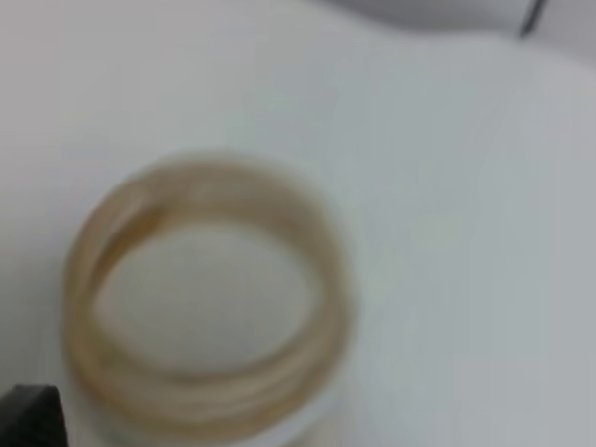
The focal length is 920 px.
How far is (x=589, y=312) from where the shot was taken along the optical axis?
1.131 ft

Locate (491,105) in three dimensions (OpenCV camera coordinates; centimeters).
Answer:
(8.6, -5.2, 40.5)

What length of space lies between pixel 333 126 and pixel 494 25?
0.104 m

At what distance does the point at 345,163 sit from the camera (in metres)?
0.372

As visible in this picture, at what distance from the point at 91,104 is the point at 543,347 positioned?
0.196m

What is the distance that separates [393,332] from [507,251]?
0.207 ft

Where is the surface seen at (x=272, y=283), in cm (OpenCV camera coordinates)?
(-0.9, 2.1, 32.9)

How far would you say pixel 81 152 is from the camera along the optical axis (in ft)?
1.163

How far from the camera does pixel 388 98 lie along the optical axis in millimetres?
398

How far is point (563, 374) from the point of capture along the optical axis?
32.6 cm

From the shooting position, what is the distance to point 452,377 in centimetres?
31.9

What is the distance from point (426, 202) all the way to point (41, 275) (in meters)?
0.147

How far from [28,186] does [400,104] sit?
156 millimetres

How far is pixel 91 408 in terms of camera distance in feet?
0.949

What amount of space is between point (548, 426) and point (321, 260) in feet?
0.322

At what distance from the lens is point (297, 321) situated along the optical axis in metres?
0.320

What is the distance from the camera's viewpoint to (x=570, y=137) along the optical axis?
401 millimetres

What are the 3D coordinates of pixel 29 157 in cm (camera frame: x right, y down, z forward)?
(-9.8, -2.4, 34.9)
